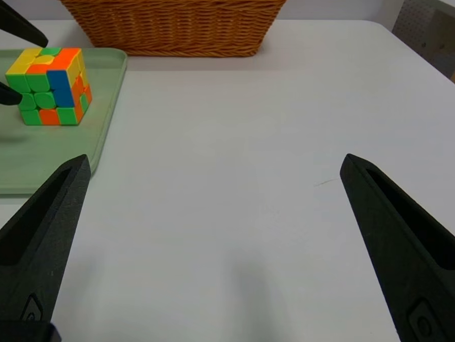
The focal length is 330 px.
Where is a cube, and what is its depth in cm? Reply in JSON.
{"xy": [46, 77], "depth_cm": 28.9}
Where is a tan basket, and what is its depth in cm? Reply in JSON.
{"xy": [157, 25], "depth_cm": 41.0}
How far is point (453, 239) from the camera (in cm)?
7.9
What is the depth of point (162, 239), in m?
0.228
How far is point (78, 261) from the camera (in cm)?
21.5
